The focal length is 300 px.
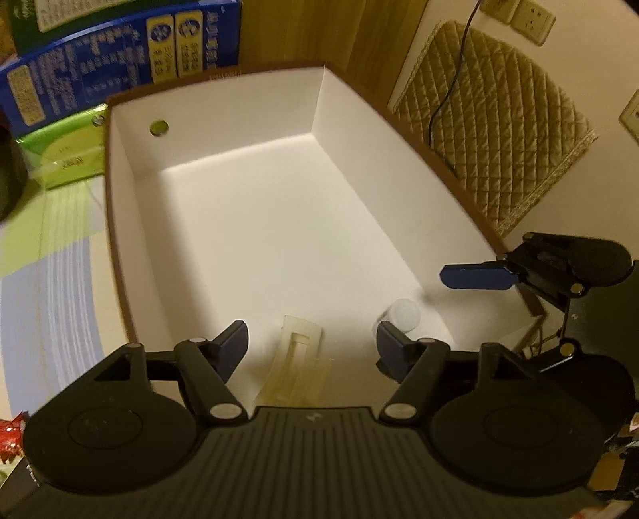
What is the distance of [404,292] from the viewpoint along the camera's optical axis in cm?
29.3

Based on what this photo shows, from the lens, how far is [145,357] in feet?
0.268

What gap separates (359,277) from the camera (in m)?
0.293

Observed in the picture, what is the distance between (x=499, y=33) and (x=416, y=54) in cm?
25.6

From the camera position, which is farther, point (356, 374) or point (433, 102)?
point (433, 102)

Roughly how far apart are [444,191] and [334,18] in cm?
50.0

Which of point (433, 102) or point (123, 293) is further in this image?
point (433, 102)

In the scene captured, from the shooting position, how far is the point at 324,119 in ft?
1.145

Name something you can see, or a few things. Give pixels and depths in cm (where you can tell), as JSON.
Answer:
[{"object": "cream plastic clip", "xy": [298, 359], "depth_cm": 22.2}, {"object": "brown-rimmed white box", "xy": [132, 248]}, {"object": "blue carton", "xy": [120, 76], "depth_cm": 21.7}, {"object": "green pack", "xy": [64, 156]}]

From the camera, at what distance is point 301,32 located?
0.471m

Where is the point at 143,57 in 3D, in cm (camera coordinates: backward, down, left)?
(-21.3, -19.7, 17.0)

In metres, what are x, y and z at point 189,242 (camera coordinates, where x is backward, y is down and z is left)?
(-0.278, -0.011, 0.122)

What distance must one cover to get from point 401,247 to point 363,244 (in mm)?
41

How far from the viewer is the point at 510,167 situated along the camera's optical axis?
49.7 cm

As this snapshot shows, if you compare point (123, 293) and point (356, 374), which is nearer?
point (123, 293)

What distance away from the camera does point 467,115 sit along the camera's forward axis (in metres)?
0.538

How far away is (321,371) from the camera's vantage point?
0.754ft

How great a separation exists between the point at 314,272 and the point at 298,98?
0.211 m
